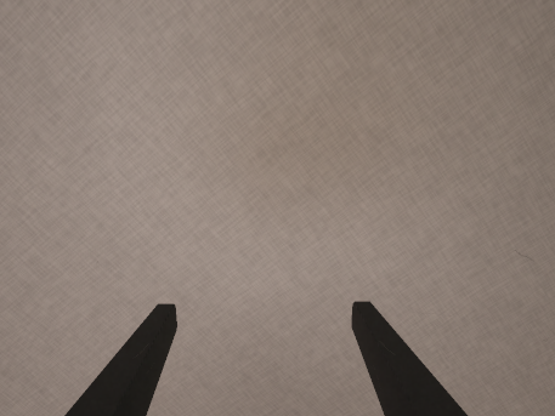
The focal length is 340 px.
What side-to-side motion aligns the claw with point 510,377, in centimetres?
21.5 cm to the right
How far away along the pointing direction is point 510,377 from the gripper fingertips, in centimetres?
13.0 cm
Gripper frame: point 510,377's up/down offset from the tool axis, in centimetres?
14.8 cm down
